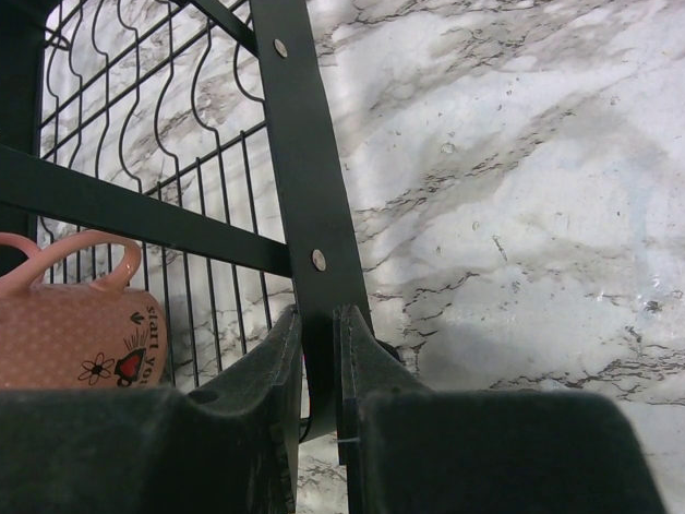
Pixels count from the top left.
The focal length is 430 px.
Query: What's farther from the viewpoint: the spot at (33, 269) or the spot at (605, 393)?
Result: The spot at (33, 269) is further away.
Query: Along the viewing direction, how far away is the spot at (64, 428)?
Result: It's about 3.2 centimetres away.
Query: Is the spot at (29, 371) further away from the camera than the spot at (209, 37)?
Result: no
Query: Is the spot at (103, 363) more distant from the camera than 40 centimetres?
Result: no
